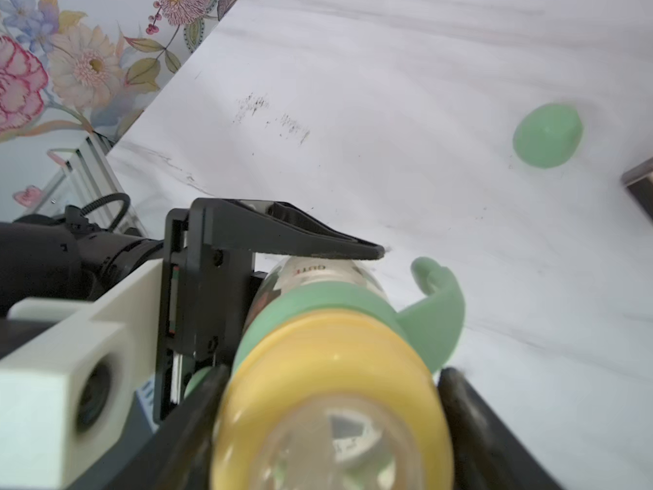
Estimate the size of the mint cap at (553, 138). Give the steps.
Actual size ≈ 5.7 cm
Edge pixels: (528, 114), (571, 156)
Apparent size = sqrt((571 - 528)^2 + (156 - 114)^2) = 60 px
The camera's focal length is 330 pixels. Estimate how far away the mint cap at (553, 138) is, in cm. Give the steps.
Distance = focal length * actual size / apparent size = 330 * 5.7 / 60 = 31.4 cm
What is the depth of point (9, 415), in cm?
7.3
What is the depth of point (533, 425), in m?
0.314
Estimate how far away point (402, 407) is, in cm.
7.6
